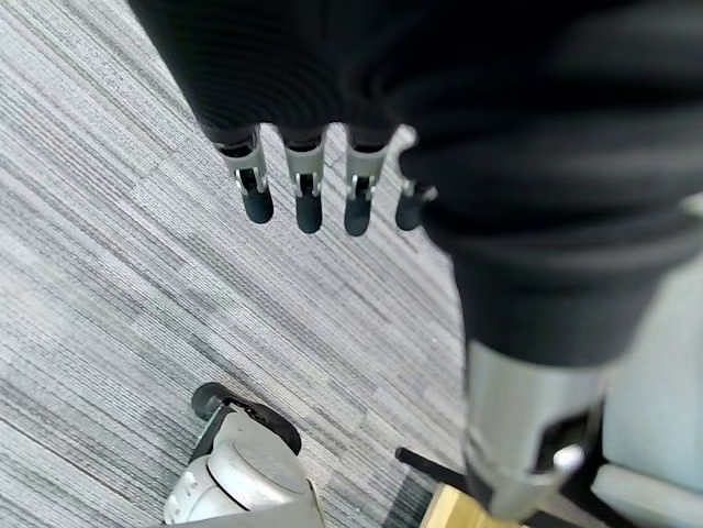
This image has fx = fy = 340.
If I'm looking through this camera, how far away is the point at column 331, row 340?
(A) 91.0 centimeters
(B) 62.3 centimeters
B
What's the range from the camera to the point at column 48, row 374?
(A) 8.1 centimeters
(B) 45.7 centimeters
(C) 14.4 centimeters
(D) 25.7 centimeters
B
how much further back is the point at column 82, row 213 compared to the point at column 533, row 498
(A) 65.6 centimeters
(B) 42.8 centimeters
B
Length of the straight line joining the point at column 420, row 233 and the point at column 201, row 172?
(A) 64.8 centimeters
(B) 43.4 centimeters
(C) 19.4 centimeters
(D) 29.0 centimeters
B
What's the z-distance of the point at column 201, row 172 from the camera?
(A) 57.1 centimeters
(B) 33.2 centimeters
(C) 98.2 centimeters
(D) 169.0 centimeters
A
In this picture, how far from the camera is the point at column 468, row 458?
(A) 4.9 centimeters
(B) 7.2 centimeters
B
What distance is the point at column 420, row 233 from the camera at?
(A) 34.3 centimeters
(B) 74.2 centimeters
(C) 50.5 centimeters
B
